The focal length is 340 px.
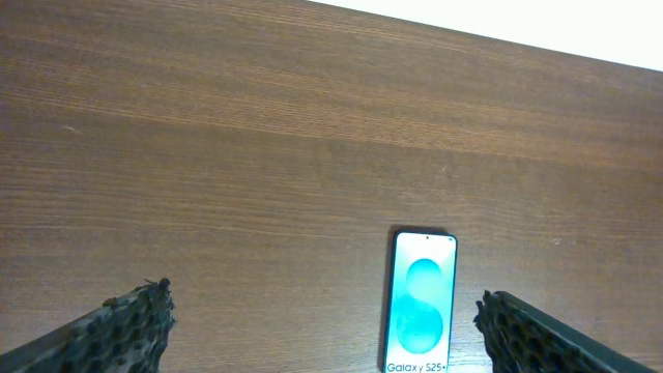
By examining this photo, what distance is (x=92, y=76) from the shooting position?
0.310 m

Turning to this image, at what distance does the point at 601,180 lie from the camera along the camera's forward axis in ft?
1.478

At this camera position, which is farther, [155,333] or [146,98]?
[146,98]

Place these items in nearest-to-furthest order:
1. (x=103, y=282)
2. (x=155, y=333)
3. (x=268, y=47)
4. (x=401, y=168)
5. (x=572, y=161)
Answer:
(x=155, y=333), (x=103, y=282), (x=268, y=47), (x=401, y=168), (x=572, y=161)

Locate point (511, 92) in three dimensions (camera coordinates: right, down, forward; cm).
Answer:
(22.6, -12.0, 42.3)

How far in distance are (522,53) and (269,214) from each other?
37.9cm

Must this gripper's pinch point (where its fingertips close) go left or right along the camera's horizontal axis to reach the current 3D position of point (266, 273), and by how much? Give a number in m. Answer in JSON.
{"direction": "left", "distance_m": 0.065}

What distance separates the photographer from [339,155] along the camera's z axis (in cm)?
36.3

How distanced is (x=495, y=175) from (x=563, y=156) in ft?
0.357

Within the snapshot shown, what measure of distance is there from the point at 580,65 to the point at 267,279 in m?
0.492

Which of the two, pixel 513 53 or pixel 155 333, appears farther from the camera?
pixel 513 53

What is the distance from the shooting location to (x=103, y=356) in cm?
7.2

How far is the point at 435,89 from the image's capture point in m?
0.396

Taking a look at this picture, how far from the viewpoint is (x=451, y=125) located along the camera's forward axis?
399 millimetres

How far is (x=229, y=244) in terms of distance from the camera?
331 mm

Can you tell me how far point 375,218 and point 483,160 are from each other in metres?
0.156

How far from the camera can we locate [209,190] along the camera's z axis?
32.9 centimetres

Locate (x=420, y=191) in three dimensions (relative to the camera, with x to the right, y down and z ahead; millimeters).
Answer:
(100, 4, 384)

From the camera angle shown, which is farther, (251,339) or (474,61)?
(474,61)

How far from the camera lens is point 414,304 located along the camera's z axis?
0.363 m

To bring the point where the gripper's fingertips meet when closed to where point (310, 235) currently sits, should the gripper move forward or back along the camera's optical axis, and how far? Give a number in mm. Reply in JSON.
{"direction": "forward", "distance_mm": 255}

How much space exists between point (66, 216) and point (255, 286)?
0.593ft

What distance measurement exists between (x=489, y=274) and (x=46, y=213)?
461 mm

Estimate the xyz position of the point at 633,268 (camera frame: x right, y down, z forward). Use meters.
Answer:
(0.412, 0.112, 0.455)

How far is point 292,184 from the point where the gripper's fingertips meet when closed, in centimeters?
26.0

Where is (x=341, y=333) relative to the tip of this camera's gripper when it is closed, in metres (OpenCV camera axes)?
(0.010, 0.119, 0.257)

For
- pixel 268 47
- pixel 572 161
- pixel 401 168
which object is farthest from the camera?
pixel 572 161
